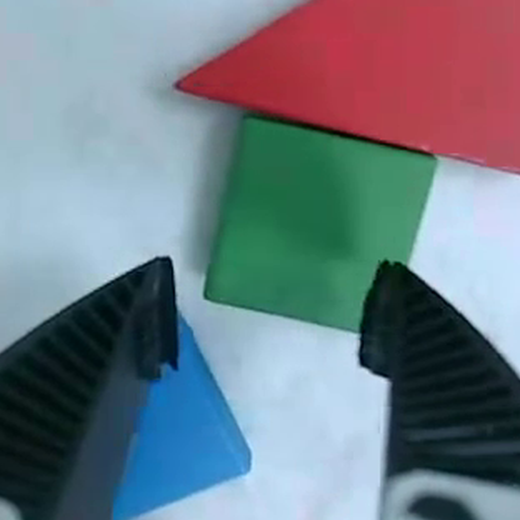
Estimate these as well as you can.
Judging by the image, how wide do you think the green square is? 3.8 cm.
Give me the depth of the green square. 14.9 cm.
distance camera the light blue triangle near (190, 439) 15.6 cm.
